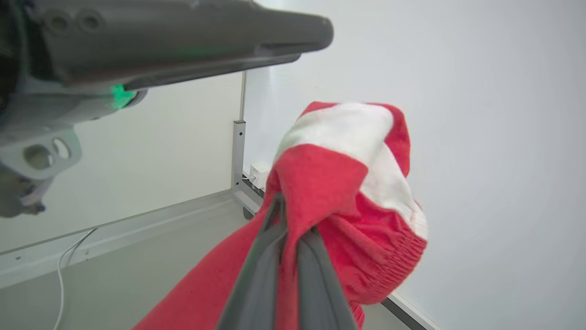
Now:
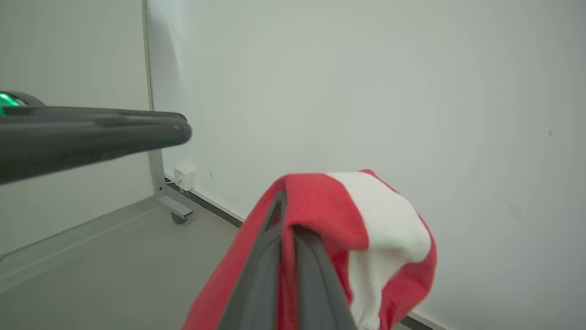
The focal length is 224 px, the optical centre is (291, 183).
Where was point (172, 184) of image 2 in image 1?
[247, 180]
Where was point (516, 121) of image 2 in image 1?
out of view
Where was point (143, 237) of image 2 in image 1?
[217, 226]
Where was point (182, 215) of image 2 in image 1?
[252, 211]
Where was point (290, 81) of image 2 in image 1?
[392, 92]
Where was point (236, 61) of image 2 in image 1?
[331, 66]
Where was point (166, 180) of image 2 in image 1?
[243, 176]
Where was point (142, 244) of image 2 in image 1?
[216, 233]
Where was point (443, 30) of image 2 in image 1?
out of view
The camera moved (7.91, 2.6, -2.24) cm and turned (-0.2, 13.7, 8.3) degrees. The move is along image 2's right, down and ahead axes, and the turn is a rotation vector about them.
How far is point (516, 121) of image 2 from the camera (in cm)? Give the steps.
Match in image 1: out of view, so can't triangulate
Depth ≈ 39.0 cm
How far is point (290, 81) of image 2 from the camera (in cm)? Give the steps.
Match in image 1: (392, 92)
Lens distortion: small
Corrected for the turn = (392, 92) rotated by (0.2, -13.7, -8.3) degrees = (320, 88)
Disparity in x = 320 - 290 = 30 px
Pixels from centre = 320 - 291 = 29 px
Depth = (focal length * move right - pixels from centre * move ahead) / disparity = (224 * 7.91 - 29 * (-2.24)) / 30 = (1771.84 - (-64.96)) / 30 = 1836.8 / 30 = 61.2 cm
